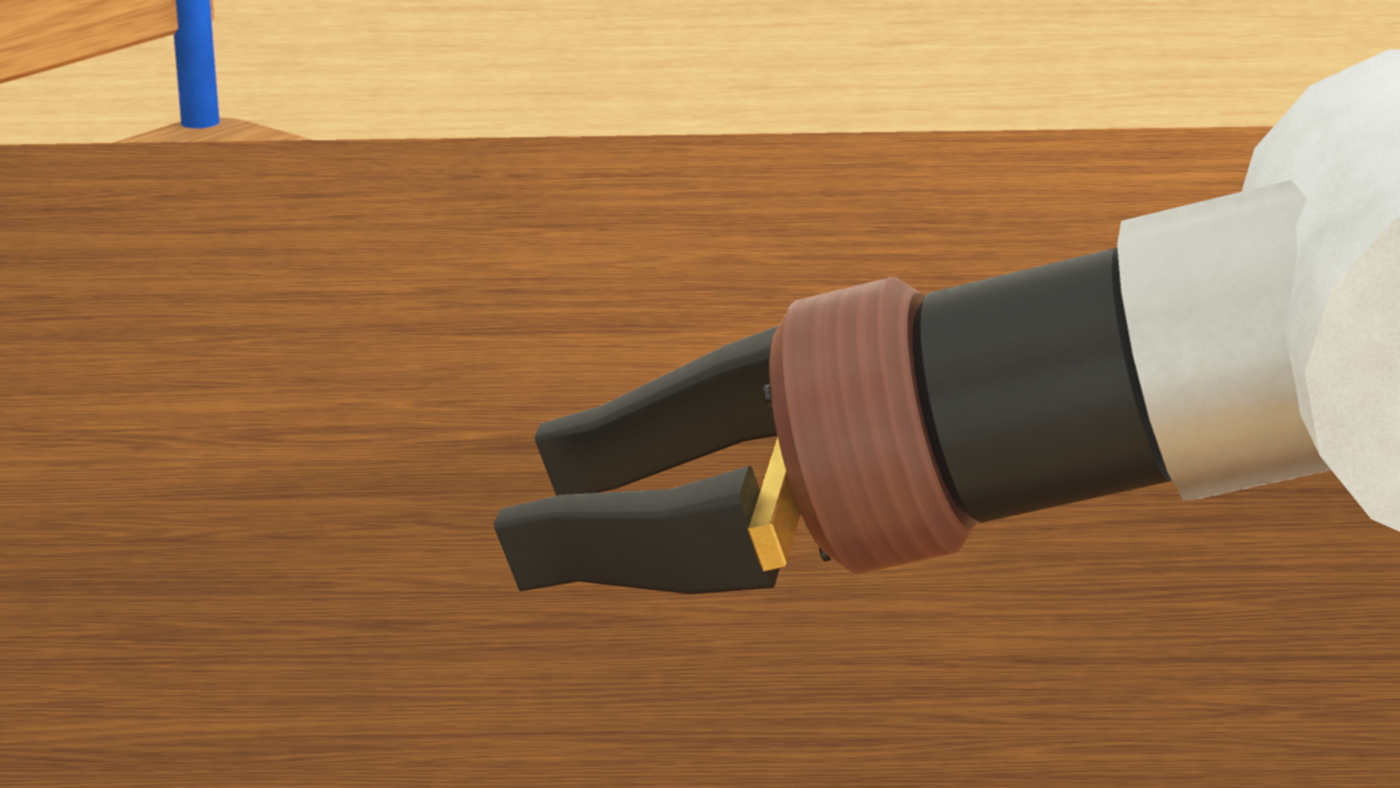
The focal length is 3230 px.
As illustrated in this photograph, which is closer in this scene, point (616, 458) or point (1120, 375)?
point (1120, 375)

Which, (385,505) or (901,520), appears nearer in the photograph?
(901,520)

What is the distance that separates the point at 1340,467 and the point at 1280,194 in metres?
0.07

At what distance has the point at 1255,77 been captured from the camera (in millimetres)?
3964

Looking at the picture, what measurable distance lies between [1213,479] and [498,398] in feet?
2.03

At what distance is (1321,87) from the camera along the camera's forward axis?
2.470 feet

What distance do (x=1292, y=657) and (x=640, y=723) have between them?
0.731ft

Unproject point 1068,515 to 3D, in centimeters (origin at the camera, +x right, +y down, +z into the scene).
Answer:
(13.7, 4.5, 119.9)

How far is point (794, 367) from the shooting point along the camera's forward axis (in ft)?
2.43

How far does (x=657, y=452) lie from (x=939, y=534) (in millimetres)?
91

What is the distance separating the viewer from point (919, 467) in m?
0.73

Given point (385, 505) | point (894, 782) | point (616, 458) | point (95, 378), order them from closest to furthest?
point (616, 458) → point (894, 782) → point (385, 505) → point (95, 378)

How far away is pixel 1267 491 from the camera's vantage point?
121.6 cm

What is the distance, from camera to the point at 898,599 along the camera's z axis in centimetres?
113.7

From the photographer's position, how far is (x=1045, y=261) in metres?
1.45

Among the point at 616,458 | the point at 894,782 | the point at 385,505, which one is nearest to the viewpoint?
the point at 616,458

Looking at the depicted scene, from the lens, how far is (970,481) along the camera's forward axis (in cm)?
73.8

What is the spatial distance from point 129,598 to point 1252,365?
21.78 inches

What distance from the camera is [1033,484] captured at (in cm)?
73.8

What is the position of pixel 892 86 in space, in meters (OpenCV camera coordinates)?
(0.236, -0.377, 3.958)

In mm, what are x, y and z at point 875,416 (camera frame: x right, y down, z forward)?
(40, 5, 731)

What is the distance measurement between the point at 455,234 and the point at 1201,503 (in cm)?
43.6

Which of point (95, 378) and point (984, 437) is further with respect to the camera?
point (95, 378)
